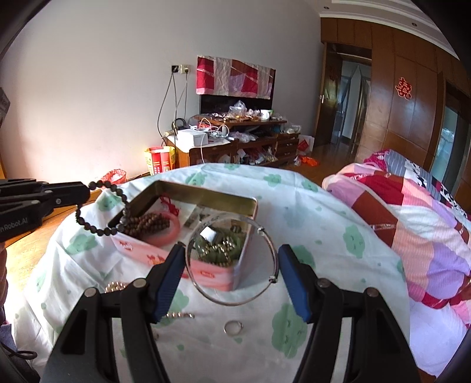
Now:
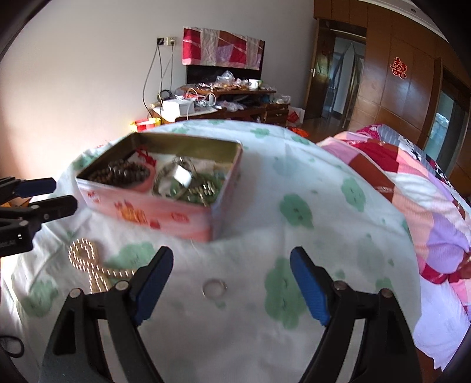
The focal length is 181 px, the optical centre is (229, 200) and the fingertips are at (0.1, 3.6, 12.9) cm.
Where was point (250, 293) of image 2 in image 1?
[261, 331]
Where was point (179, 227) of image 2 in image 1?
[205, 280]
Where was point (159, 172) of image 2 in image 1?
[183, 223]
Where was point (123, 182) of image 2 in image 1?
[151, 231]
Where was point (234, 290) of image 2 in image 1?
[249, 328]
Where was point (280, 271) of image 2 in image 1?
[285, 314]
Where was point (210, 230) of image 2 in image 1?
[231, 284]
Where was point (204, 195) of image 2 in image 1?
[225, 251]
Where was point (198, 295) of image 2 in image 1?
[220, 332]
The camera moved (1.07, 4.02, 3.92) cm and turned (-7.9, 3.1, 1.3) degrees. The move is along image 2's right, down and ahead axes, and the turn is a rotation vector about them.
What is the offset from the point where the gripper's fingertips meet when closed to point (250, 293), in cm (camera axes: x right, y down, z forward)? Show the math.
In image 1: (261, 331)
Lens distortion: too large to triangulate
Estimated depth ≈ 13.8 cm
Right of the camera ≈ 1.7 cm
Down from the camera ≈ 7.8 cm
Offset = (right, down, depth) - fingertips = (1.7, 7.8, 13.8) - (0.1, 3.6, 12.9) = (1.6, 4.2, 0.9) cm
Would the fingertips close on that exact spot? no
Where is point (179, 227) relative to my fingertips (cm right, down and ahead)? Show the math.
In image 1: (205, 280)
Lens distortion: too large to triangulate
Estimated depth ≈ 16.6 cm
Right of the camera ≈ -4.8 cm
Down from the camera ≈ 2.6 cm
Offset = (right, down, depth) - fingertips = (-4.8, 2.6, 16.6) - (0.1, 3.6, 12.9) = (-4.9, -1.0, 3.7) cm
Would the fingertips close on that exact spot? no
